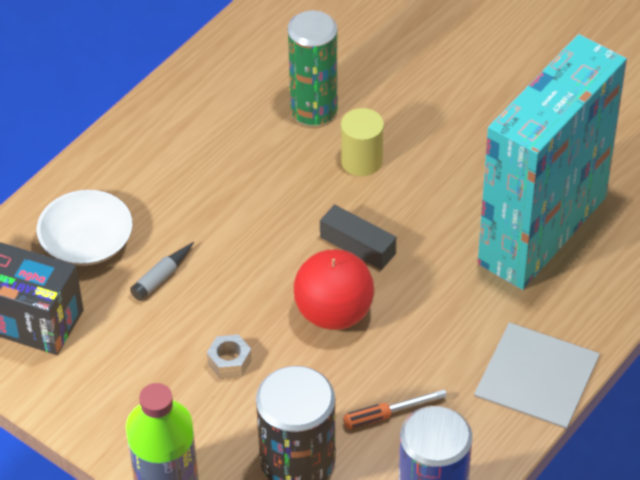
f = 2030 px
what's the real distance the nut at pixel (x=229, y=347) to pixel (x=364, y=115)
A rough figure will do.
=> 1 ft
How far off is the nut at pixel (x=229, y=347) from whoever took this picture? A rough figure will do.
=> 7 ft
What's the camera's distance to the box at pixel (x=549, y=160)? A rough figure will do.
=> 6 ft
